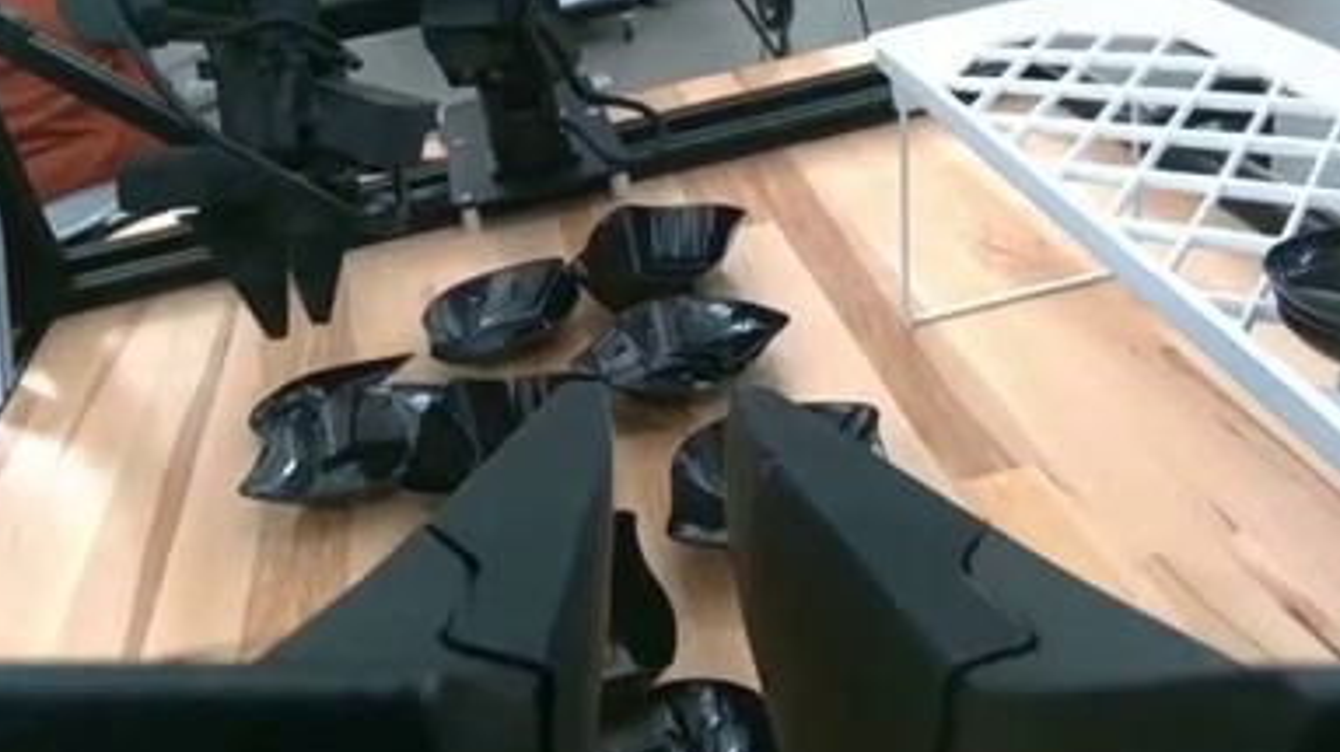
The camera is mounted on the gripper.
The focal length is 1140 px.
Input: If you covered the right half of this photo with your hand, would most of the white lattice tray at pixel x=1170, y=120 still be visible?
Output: No.
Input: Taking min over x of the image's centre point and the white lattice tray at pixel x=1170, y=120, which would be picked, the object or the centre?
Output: The centre.
